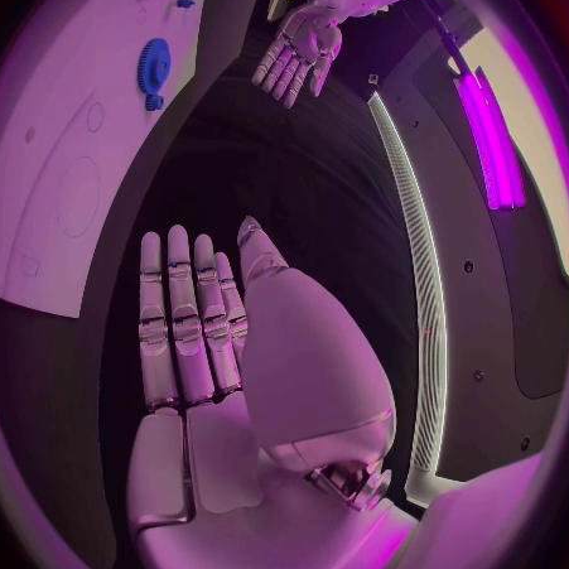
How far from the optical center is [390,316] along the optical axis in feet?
3.49

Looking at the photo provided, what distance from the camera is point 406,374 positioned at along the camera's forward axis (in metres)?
1.06

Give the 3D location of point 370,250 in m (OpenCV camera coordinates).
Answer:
(0.590, -0.187, 1.083)

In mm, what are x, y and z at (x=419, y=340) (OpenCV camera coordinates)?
(1172, 376, 1183)

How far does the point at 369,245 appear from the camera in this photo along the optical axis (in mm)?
1089

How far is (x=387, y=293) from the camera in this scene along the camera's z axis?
109.4 cm

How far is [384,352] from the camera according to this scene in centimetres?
96.5

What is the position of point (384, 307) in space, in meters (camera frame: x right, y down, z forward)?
(0.676, 0.121, 1.042)

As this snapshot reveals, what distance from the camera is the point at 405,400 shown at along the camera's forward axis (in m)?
1.01

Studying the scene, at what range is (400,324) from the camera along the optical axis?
111.0 centimetres

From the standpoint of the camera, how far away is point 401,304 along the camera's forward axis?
117.0 centimetres

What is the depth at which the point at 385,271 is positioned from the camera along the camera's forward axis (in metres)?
1.13
